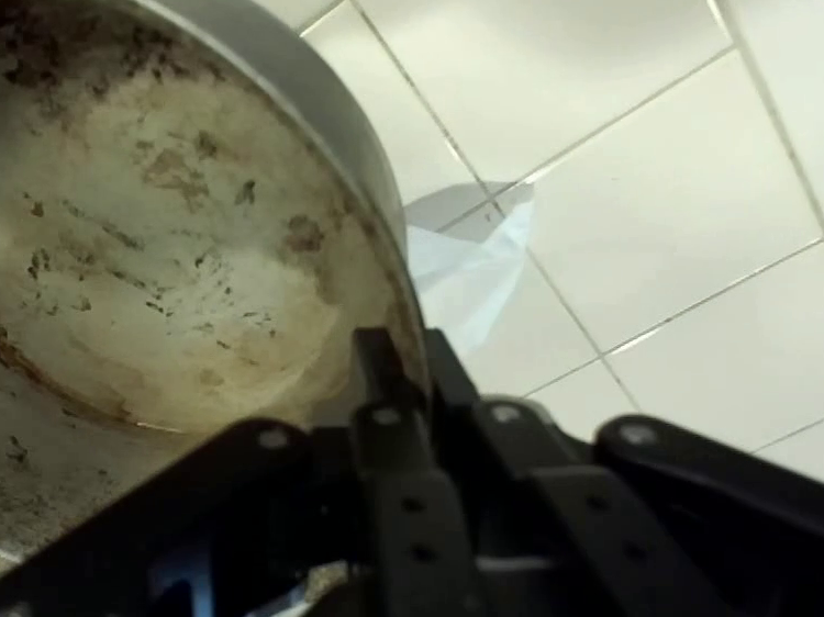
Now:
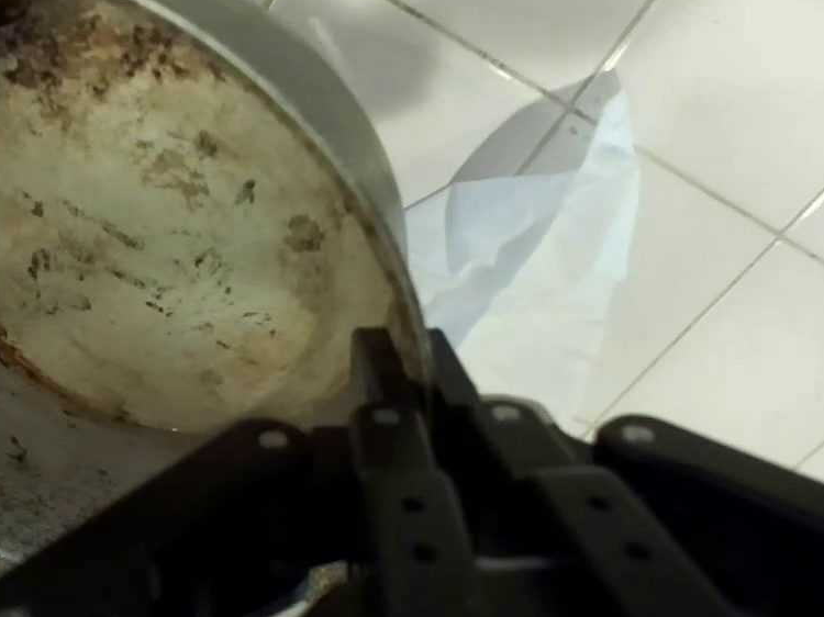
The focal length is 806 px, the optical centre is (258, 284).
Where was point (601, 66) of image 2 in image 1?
[525, 177]
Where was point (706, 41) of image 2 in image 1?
[603, 189]
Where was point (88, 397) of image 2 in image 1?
moved
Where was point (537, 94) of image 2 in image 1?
[472, 179]
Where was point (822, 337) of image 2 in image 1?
hidden
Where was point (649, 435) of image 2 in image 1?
on the gripper
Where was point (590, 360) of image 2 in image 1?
hidden
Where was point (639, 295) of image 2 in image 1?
[487, 362]
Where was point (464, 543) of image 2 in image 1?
on the gripper
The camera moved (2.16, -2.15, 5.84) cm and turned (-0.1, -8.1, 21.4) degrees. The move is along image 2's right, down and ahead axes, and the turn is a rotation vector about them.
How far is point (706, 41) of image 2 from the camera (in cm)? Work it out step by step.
Same point in image 1: (603, 189)
Lens distortion: small
Corrected for the turn = (603, 189) rotated by (0.1, 8.1, -21.4) degrees = (680, 31)
Shift in x = 680 - 706 = -26 px
Pixels from centre = 680 - 258 = 422 px
Depth = (focal length × move right - pixels from centre × move ahead) / shift = (806 × 2.16 - 422 × 5.84) / (-26) = (1740.96 - 2464.48) / (-26) = -723.52 / (-26) = 27.8 cm
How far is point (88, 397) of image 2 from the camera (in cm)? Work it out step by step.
Same point in image 1: it moved, so can't triangulate
Depth ≈ 22.9 cm
